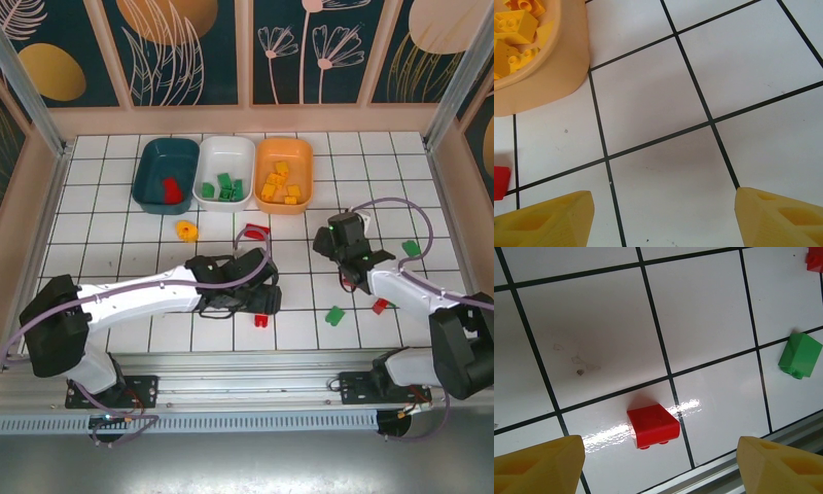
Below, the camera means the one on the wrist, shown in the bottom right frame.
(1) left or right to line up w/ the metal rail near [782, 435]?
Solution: right
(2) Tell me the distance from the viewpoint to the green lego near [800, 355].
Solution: about 211mm
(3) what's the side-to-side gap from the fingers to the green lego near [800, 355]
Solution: right: 148mm
